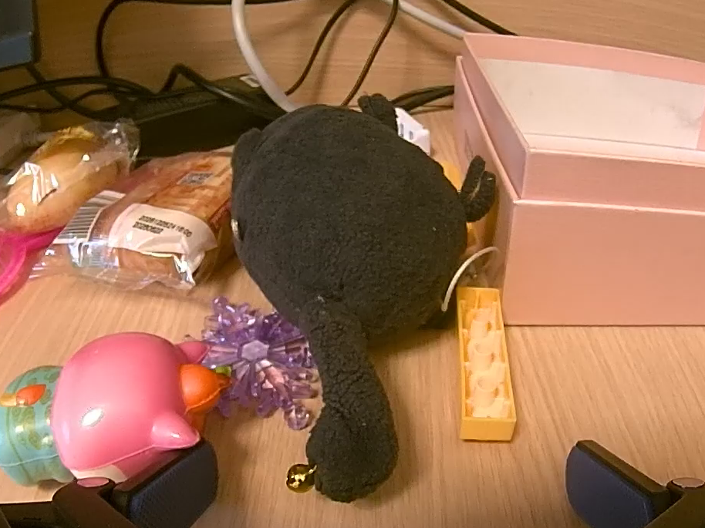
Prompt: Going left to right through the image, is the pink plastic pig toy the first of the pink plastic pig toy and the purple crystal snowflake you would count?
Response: yes

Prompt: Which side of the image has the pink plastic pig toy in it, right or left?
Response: left

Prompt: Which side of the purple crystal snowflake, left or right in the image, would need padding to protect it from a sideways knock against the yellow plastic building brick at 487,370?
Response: right

